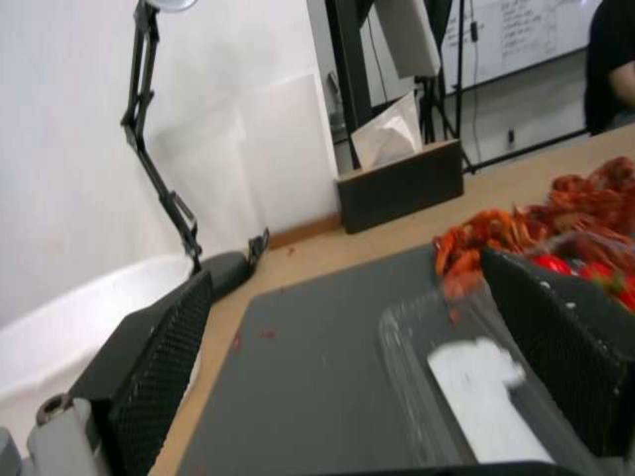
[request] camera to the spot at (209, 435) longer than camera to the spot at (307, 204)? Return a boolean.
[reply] False
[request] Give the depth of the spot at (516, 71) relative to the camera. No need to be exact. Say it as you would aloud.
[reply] Two thousand one hundred ninety-five millimetres.
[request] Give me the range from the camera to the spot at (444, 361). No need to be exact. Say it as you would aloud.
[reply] Two hundred fifty-nine millimetres.
